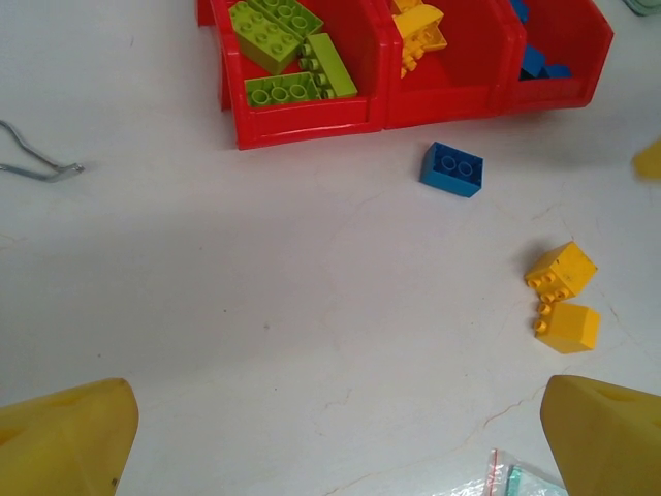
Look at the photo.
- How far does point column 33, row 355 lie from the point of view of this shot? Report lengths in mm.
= 241
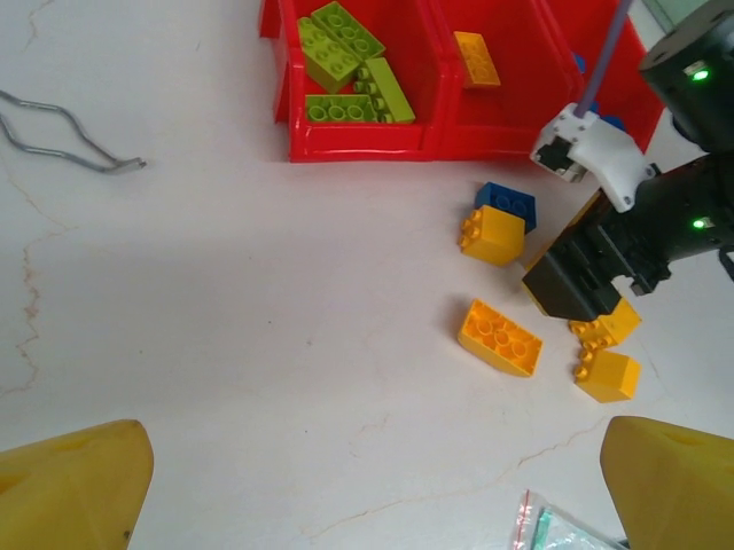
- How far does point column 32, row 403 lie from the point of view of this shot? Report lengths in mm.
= 245
